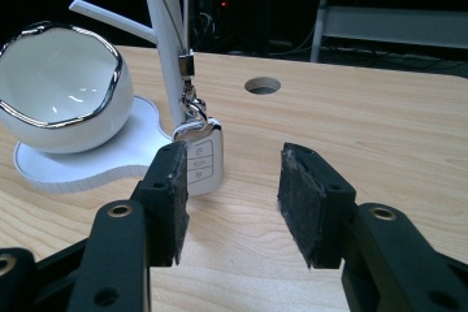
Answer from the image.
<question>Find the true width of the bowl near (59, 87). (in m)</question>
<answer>0.130m</answer>
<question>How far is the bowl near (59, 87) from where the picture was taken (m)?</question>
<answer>0.319m</answer>
